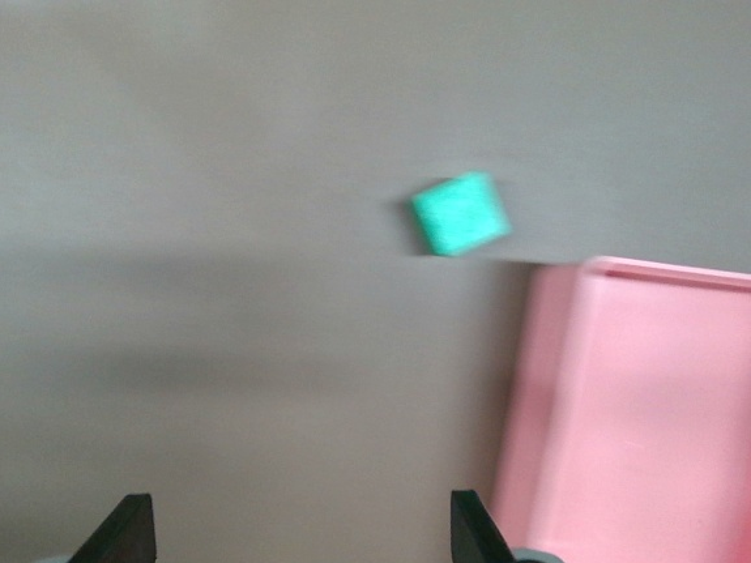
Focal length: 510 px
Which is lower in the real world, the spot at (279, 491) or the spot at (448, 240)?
the spot at (279, 491)

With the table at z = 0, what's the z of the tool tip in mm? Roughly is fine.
roughly 276 mm

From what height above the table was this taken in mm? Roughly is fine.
roughly 429 mm

